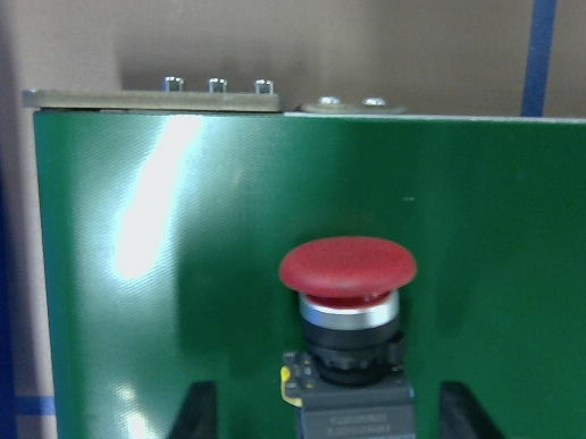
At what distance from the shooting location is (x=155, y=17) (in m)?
0.222

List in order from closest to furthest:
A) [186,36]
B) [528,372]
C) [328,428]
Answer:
[328,428] → [528,372] → [186,36]

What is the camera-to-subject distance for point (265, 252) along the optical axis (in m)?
0.173

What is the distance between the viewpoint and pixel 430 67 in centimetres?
23.0

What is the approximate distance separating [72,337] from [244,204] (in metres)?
0.073

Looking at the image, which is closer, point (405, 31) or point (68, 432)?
point (68, 432)

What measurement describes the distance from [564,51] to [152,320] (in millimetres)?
205

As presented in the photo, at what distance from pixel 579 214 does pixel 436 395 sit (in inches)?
3.08

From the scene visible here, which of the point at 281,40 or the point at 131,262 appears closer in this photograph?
the point at 131,262

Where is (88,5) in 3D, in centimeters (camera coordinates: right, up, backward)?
(-8.6, 9.0, -22.0)

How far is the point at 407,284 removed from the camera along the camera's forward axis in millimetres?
177

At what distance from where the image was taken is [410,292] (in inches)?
7.00

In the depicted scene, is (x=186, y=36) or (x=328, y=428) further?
(x=186, y=36)

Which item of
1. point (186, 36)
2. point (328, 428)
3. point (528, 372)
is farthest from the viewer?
point (186, 36)

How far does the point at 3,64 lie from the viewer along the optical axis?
0.224 metres

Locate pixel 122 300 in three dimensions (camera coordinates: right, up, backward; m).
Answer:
(-0.056, -0.026, -0.173)

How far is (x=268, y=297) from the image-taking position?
0.176 m

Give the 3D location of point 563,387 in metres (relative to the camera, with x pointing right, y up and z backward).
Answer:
(0.096, -0.060, -0.187)

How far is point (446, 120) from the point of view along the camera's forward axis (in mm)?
166

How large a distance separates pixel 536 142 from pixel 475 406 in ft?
0.283

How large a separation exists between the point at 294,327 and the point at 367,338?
0.027 metres

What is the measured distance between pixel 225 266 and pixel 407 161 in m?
0.068

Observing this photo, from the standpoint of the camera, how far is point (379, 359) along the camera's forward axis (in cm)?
16.5
